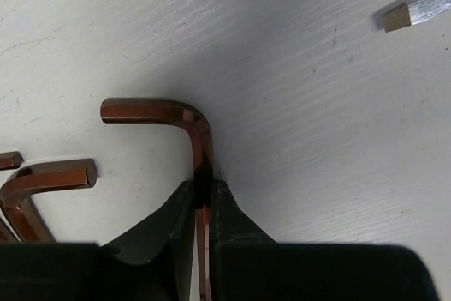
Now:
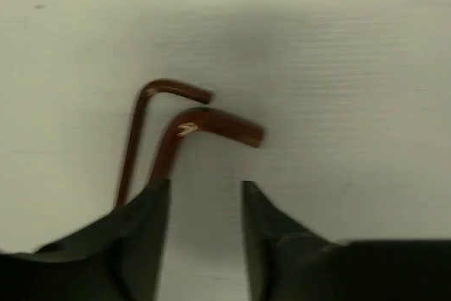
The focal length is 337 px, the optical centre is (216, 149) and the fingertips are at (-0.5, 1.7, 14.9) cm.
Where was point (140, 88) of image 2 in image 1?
out of view
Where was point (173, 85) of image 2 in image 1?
out of view
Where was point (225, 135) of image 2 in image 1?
[55, 190]
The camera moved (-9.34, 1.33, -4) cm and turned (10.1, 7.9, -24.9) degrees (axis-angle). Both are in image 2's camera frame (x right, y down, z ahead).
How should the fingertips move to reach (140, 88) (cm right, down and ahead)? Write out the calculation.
In image 1: out of view, so can't triangulate
Estimated depth ≈ 16.4 cm
Right of the camera = (x − centre x) × depth ÷ focal length = (140 − 216) × 16.4 ÷ 337 = -3.7 cm
Down from the camera = (y − centre y) × depth ÷ focal length = (88 − 149) × 16.4 ÷ 337 = -3.0 cm
From the fingertips = (right, down, depth) − fingertips = (-3.7, -3.0, 16.4) − (-0.5, 1.7, 14.9) = (-3.2, -4.7, 1.5) cm
Between the fingers? no
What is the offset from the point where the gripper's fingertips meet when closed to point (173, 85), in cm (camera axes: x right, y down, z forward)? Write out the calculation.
In image 1: out of view, so can't triangulate
Estimated depth ≈ 16.1 cm
Right of the camera = (x − centre x) × depth ÷ focal length = (173 − 216) × 16.1 ÷ 337 = -2.1 cm
Down from the camera = (y − centre y) × depth ÷ focal length = (85 − 149) × 16.1 ÷ 337 = -3.1 cm
From the fingertips = (right, down, depth) − fingertips = (-2.1, -3.1, 16.1) − (-0.5, 1.7, 14.9) = (-1.6, -4.8, 1.2) cm
Between the fingers? no
